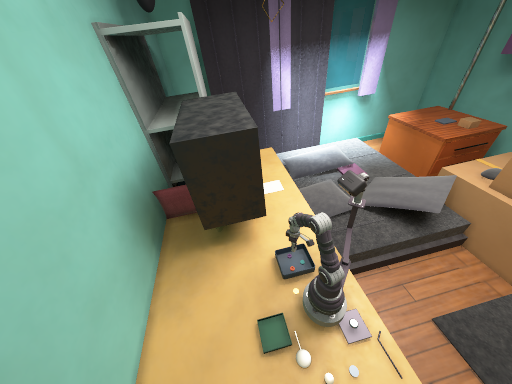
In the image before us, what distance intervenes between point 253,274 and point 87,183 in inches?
30.43

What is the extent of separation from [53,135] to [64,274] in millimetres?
403

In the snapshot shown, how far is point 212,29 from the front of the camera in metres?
2.211

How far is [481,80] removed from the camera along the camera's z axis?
2.605 metres

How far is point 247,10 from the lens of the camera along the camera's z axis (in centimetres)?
217.8

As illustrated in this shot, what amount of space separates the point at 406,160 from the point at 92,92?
3329 mm

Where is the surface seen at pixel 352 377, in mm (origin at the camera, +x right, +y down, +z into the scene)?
(321, 617, 669)

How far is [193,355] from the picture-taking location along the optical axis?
29.89 inches

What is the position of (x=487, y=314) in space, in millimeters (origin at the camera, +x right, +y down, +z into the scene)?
(1687, 893, 1464)

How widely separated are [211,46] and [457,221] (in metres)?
3.071

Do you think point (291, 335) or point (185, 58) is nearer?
point (291, 335)

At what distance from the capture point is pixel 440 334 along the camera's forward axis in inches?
55.80

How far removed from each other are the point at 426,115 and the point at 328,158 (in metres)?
1.466

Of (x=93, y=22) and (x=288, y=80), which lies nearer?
(x=93, y=22)

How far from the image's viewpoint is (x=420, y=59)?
302.6 centimetres

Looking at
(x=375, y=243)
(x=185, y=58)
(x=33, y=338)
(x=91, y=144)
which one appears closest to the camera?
(x=33, y=338)

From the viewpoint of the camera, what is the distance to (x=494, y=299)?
153.2 centimetres

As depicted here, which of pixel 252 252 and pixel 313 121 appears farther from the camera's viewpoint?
pixel 313 121

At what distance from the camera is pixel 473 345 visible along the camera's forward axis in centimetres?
134.1

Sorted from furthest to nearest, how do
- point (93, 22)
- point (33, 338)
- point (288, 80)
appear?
point (288, 80) → point (93, 22) → point (33, 338)

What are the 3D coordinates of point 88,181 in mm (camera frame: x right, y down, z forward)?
(-584, -37, 700)

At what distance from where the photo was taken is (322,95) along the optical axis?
2.909 metres

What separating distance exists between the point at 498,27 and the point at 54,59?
4173mm
